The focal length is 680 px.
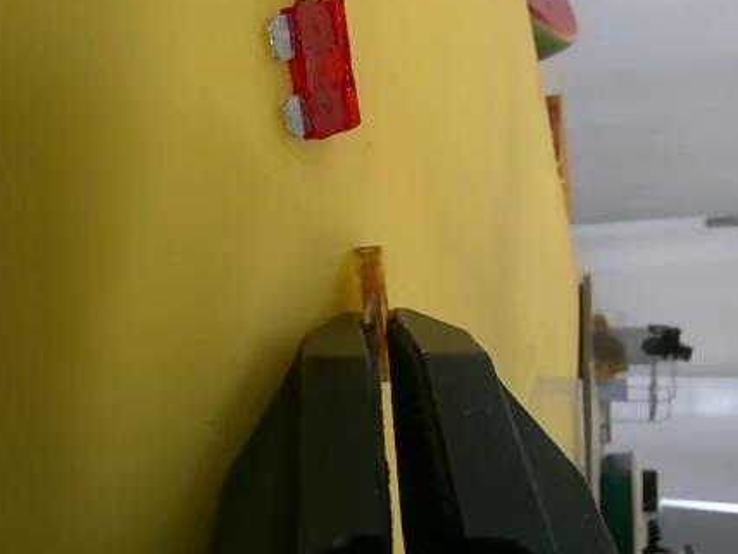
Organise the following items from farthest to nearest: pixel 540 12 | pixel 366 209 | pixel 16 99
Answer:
1. pixel 540 12
2. pixel 366 209
3. pixel 16 99

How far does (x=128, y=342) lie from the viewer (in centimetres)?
6.4

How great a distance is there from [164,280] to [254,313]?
1.7 centimetres

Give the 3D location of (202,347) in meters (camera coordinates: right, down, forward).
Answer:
(-0.019, 0.008, 0.074)

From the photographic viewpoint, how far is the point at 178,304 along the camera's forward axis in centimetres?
7.1

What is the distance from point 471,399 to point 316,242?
40 mm

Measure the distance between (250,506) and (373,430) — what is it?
1.4cm

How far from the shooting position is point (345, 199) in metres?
0.111

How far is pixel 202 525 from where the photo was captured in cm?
7.3

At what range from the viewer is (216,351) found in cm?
7.7

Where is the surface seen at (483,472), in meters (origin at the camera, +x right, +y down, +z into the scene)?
(0.010, 0.018, 0.063)

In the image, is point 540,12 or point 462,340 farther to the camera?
point 540,12

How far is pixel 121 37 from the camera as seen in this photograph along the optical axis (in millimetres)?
65

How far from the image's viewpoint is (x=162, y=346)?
0.225 feet

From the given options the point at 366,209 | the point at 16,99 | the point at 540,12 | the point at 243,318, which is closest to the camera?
the point at 16,99

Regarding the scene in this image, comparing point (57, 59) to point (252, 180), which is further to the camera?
point (252, 180)

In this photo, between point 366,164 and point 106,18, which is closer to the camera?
point 106,18

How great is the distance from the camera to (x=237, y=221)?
8.2 centimetres

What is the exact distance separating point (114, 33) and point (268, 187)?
1.21 inches

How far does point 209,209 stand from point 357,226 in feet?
0.135

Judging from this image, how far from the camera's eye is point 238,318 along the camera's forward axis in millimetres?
81

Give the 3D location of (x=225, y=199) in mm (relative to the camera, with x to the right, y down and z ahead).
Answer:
(-17, -9, 80)
